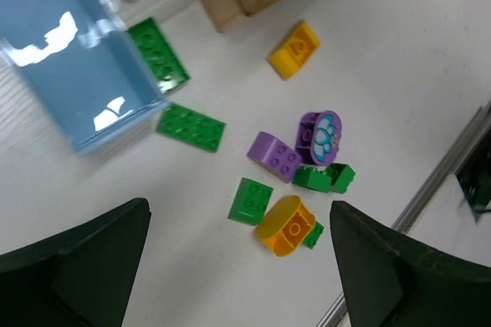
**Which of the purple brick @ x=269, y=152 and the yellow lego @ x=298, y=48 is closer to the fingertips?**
the purple brick

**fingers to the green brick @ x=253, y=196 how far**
about 19.7 cm

